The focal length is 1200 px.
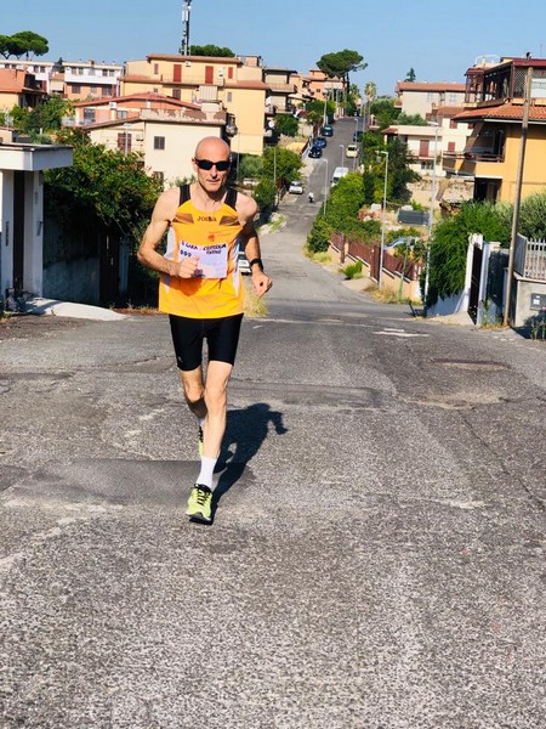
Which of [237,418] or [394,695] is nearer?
[394,695]

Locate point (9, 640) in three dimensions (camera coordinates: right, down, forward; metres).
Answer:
(-0.93, 0.97, 4.23)

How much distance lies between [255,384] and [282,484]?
392cm

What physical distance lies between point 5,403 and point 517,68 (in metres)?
62.1

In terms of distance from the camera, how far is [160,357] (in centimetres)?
1253

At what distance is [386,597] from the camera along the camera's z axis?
4926 millimetres

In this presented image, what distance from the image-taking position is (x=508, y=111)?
63.5 meters

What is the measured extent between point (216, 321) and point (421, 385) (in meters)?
4.97

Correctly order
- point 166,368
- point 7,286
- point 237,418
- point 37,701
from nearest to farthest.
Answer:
point 37,701 → point 237,418 → point 166,368 → point 7,286

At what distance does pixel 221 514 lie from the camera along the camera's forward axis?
612 centimetres

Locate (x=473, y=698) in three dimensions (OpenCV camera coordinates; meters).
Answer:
(0.66, 1.10, 3.96)

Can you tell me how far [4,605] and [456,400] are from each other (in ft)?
20.4

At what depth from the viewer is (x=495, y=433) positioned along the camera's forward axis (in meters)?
8.67

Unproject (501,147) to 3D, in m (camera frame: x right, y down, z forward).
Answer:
(12.35, -11.70, 65.00)

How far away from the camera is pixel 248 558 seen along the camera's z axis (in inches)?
212

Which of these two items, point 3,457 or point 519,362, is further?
point 519,362

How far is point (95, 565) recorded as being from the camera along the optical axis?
16.9 feet

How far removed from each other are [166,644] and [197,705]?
53 centimetres

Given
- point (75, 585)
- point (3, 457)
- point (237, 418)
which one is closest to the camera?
point (75, 585)

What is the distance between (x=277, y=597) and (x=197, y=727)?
1279mm

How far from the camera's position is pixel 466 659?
14.1 feet

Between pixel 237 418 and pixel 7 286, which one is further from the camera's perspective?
pixel 7 286

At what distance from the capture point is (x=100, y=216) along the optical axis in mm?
28234
